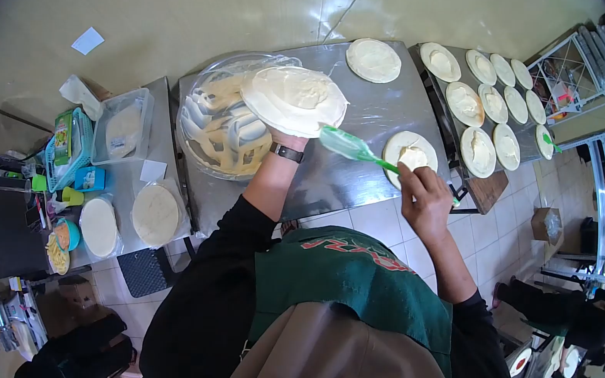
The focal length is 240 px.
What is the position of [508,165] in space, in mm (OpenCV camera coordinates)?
(855, -111, 701)

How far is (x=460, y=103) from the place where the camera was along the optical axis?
2.349 ft

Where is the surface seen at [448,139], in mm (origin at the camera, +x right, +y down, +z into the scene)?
(731, -255, 1007)

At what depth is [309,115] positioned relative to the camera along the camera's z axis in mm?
373

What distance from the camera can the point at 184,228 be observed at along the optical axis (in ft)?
2.045

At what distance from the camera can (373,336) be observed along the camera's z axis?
17.2 centimetres

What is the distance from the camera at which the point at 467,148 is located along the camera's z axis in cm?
70.6

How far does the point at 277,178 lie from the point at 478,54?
3.782 feet

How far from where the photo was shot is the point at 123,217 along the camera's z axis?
64.9cm

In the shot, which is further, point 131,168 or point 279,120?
point 131,168

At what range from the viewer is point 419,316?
200mm

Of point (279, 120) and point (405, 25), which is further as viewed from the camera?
point (405, 25)

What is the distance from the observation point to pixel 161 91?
683 millimetres

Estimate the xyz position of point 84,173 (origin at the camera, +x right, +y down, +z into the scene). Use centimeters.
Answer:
(-87.4, -7.7, 64.5)

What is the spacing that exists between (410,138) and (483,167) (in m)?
0.339

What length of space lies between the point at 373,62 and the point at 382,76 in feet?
0.210

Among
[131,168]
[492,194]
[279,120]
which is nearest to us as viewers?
[279,120]

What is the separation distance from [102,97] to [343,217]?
4.597ft

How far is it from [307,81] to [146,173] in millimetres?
581

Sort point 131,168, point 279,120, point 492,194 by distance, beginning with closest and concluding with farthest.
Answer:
point 279,120 → point 131,168 → point 492,194

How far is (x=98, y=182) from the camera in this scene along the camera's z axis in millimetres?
605

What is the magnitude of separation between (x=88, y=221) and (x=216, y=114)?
645mm
